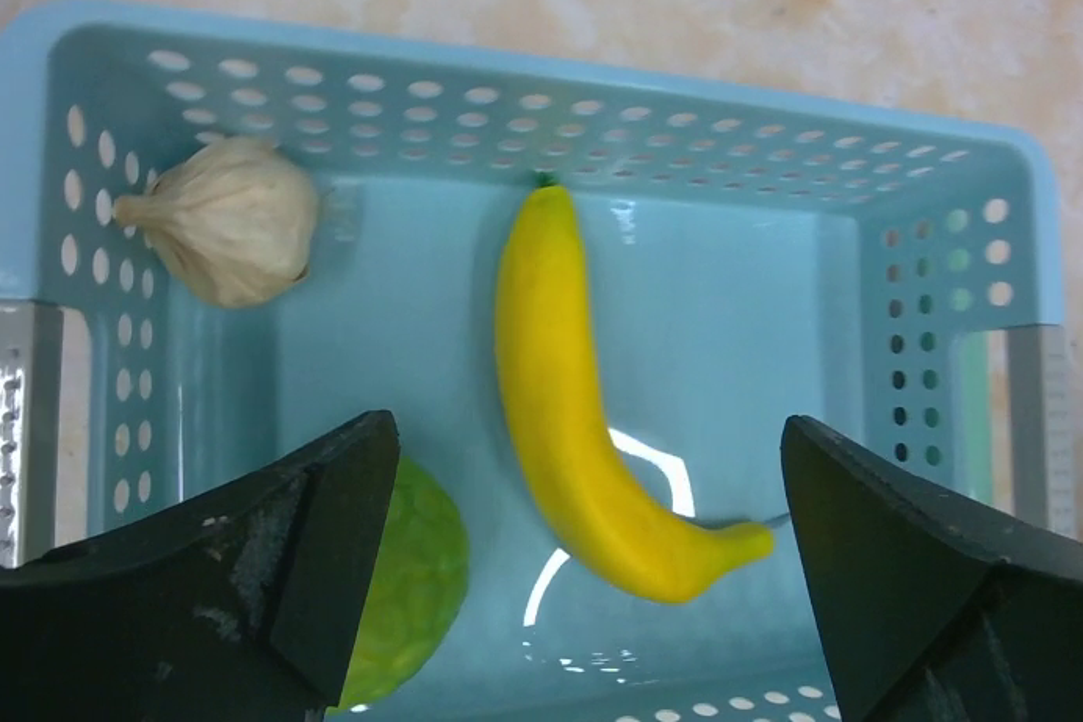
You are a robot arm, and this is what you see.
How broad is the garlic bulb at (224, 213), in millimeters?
46 millimeters

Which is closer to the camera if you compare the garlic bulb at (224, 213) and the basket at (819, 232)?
the garlic bulb

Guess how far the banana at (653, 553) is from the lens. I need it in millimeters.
223 millimeters

